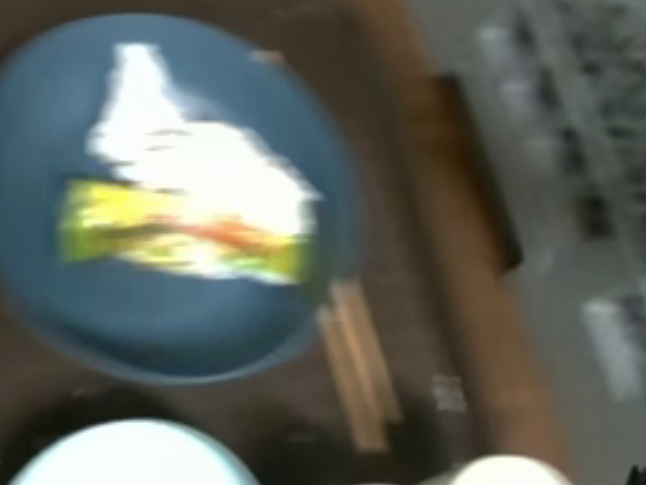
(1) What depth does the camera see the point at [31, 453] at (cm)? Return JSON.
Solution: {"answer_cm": 37.5}
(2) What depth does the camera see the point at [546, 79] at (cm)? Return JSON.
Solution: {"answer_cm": 51.1}
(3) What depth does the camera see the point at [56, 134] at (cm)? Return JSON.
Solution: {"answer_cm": 42.1}
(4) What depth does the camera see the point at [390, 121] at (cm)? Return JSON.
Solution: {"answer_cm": 55.3}
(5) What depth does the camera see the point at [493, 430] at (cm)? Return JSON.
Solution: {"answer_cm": 50.0}
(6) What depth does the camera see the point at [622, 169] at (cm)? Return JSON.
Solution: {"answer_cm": 61.4}
